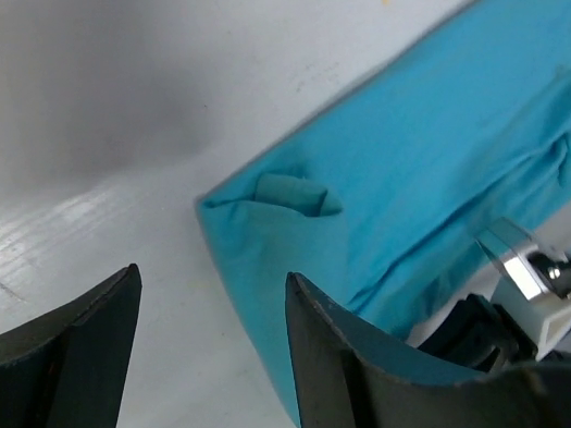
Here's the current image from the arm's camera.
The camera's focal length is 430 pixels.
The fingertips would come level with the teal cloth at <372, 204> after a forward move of 96 millimeters.
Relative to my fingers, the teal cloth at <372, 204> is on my right.
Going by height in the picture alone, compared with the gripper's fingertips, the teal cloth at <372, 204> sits higher.
